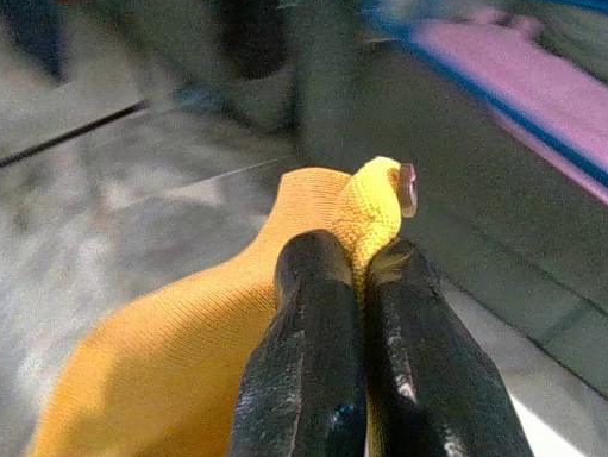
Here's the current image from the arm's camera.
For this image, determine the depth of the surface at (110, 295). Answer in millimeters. Close to 898 mm.
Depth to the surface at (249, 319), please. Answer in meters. Estimated at 0.109 m.
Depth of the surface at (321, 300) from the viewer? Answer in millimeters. About 69 mm.
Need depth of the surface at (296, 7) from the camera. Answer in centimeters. Estimated at 99.6 cm.
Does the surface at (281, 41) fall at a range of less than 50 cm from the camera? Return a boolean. False
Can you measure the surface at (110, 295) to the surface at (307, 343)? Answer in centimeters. Close to 91.5 cm.
